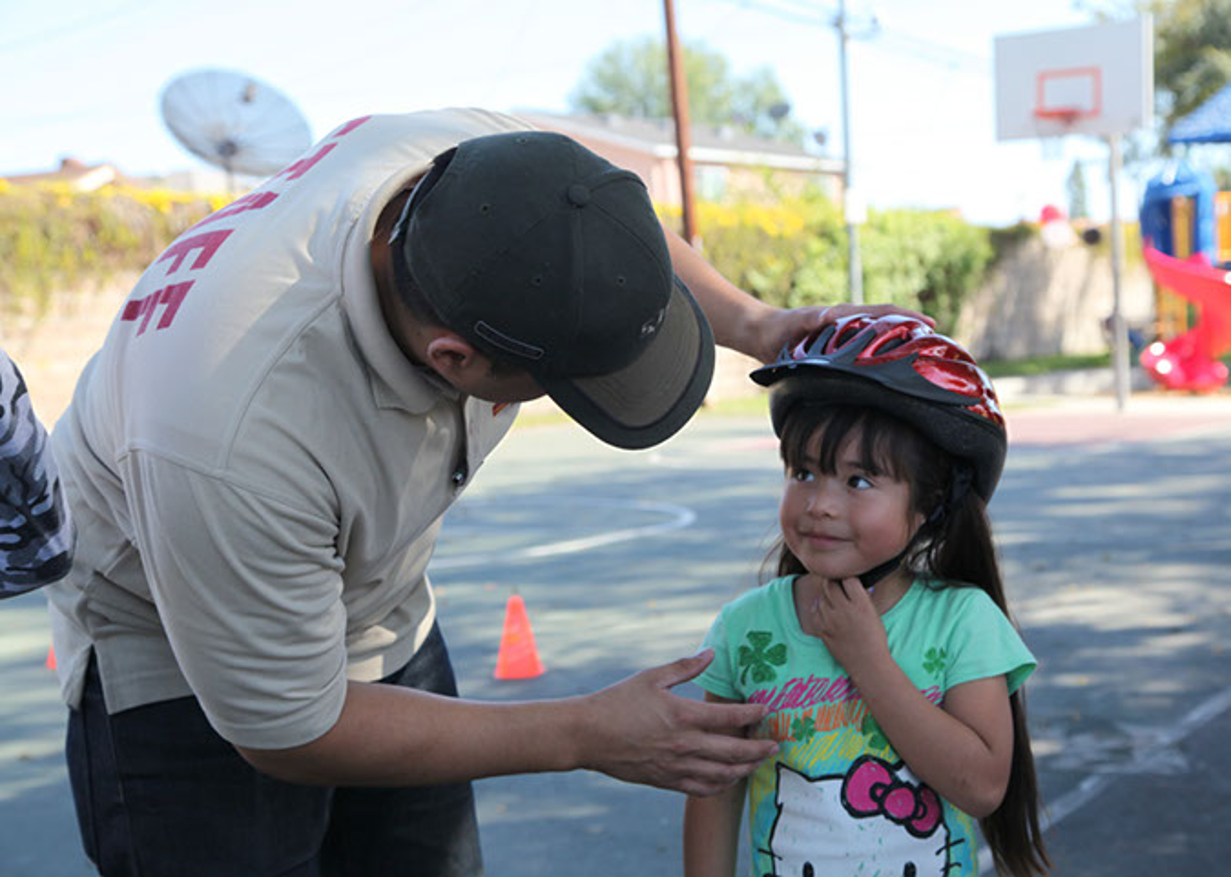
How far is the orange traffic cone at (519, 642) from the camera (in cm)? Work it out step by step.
Edges: (519, 595), (505, 681)
Physical size ≈ 39.8 cm
Apparent size = sqrt((519 - 505)^2 + (681 - 595)^2) = 87 px
Focal length ≈ 1250 px
Distance = focal length * physical size / apparent size = 1250 * 39.8 / 87 = 571.8 cm
